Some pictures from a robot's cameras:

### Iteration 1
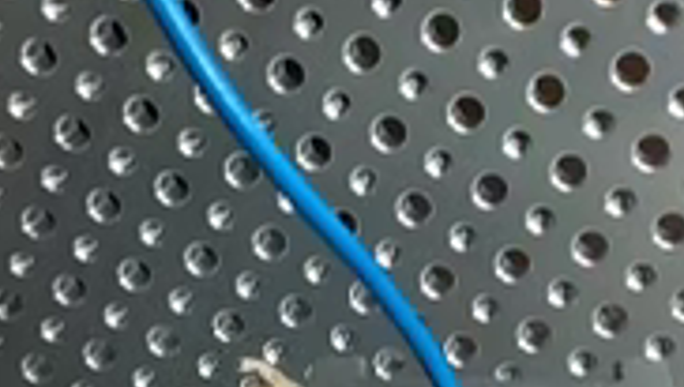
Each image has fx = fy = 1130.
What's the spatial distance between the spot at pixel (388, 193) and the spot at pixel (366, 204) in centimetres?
0.7

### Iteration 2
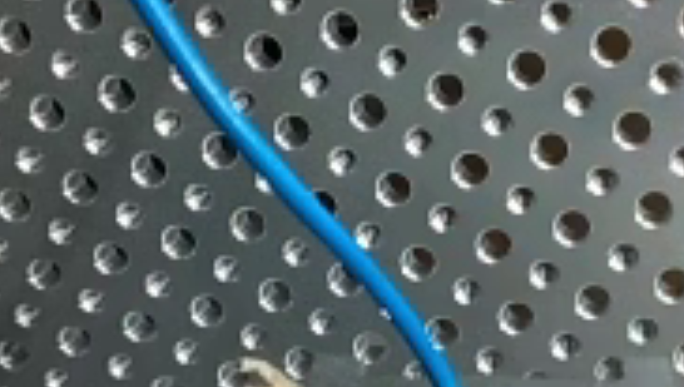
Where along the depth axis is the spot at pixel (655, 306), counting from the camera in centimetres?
26.8
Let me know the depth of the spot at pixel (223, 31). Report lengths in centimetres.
27.7
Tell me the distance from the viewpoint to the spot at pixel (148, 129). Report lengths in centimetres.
29.0
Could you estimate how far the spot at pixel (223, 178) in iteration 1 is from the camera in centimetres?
29.2
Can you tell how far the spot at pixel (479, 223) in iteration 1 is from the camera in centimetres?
27.7
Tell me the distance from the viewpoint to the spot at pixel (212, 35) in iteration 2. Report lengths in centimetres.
27.8
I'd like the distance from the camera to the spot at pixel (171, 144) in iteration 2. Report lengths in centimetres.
29.0
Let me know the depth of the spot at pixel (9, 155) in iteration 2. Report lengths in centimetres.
30.3
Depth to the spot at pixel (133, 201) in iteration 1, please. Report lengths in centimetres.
30.1
